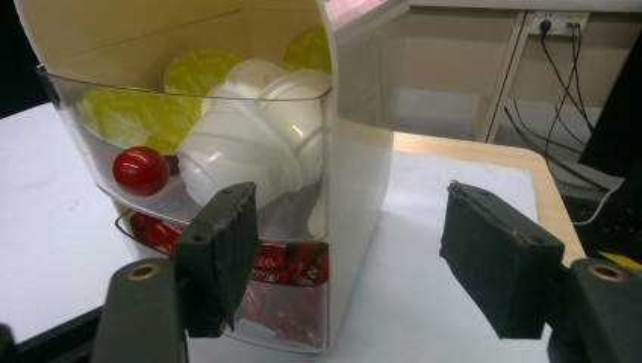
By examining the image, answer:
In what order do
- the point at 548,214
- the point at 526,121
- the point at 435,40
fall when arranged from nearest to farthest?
the point at 548,214 → the point at 435,40 → the point at 526,121

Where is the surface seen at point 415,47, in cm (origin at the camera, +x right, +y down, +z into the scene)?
(41.5, -58.3, 142.9)

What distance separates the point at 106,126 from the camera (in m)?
0.129

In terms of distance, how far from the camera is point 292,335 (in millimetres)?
176

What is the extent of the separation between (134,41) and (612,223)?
1.525 metres

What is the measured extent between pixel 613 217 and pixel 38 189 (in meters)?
1.561

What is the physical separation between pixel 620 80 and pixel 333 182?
1.382 m

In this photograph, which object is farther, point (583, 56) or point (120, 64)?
point (583, 56)

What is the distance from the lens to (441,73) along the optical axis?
1.456 metres

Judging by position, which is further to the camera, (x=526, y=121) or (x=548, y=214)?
(x=526, y=121)

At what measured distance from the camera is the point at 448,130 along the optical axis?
1.923m

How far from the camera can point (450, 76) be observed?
4.768ft

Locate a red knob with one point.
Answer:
(141, 170)

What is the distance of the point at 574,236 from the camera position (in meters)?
0.301

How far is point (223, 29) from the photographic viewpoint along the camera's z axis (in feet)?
0.768

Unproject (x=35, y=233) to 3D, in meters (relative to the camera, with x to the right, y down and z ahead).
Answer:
(-0.249, 0.046, 0.285)

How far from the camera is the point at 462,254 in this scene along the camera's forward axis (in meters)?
0.087

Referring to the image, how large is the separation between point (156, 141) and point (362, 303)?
16.9 cm
